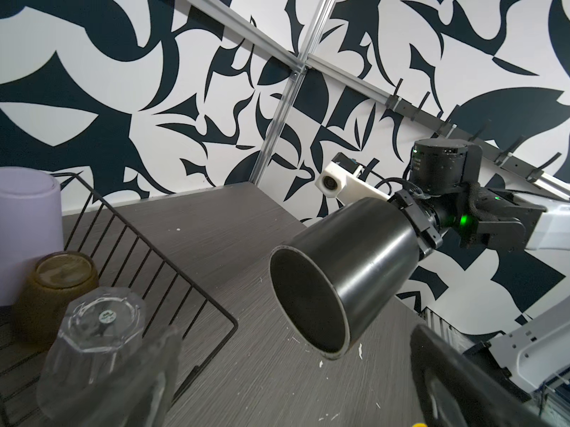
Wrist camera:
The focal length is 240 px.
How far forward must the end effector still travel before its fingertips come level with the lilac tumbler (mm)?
144 millimeters
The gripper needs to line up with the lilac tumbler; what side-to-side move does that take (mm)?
left 278 millimeters
